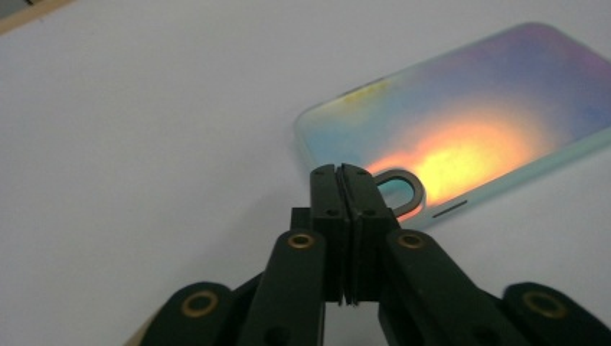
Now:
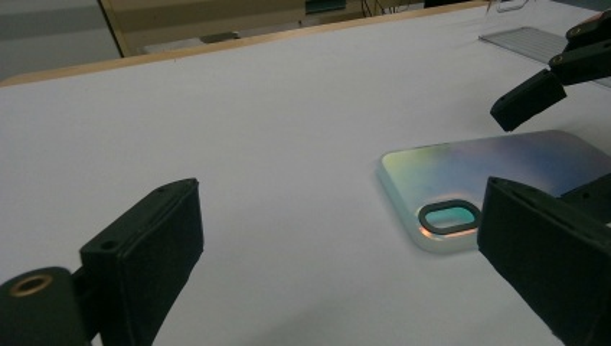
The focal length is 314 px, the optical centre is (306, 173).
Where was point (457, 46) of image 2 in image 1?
out of view
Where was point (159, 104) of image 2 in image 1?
[26, 95]
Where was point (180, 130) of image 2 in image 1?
[56, 130]
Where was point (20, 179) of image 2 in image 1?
out of view
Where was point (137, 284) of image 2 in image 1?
on the gripper
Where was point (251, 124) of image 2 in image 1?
[140, 101]
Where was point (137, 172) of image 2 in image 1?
[6, 207]
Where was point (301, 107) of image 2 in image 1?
[201, 58]
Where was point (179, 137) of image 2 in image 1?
[54, 142]
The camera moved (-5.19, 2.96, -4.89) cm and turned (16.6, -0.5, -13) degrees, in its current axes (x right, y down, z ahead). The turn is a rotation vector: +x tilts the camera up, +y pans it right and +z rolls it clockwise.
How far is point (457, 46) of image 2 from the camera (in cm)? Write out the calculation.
Match in image 1: out of view, so can't triangulate
Depth by eye ≈ 37.3 cm
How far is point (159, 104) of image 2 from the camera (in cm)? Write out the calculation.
Match in image 1: (26, 95)
Lens distortion: small
Corrected for the turn = (26, 95) rotated by (-16.6, 0.5, 13) degrees = (59, 130)
Shift in x = 59 - 159 = -100 px
Pixels from centre = 59 - 306 = -247 px
Depth = (focal length × move right - pixels from centre × move ahead) / shift = (314 × (-5.19) - (-247) × (-4.89)) / (-100) = (-1629.66 - 1207.83) / (-100) = -2837.49 / (-100) = 28.4 cm
